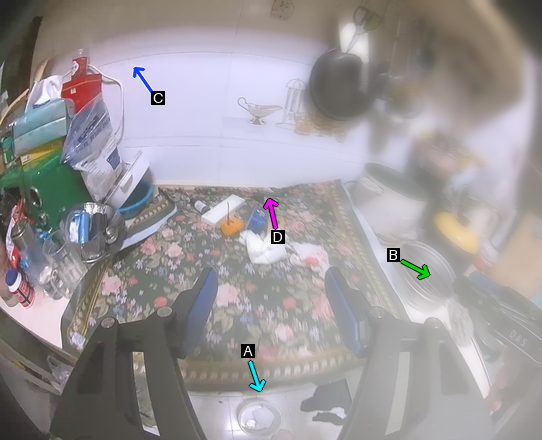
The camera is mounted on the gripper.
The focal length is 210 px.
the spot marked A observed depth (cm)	25
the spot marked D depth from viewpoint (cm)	66
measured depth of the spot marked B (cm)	46
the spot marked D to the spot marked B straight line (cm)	55
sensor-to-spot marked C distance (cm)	38
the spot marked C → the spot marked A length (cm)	81
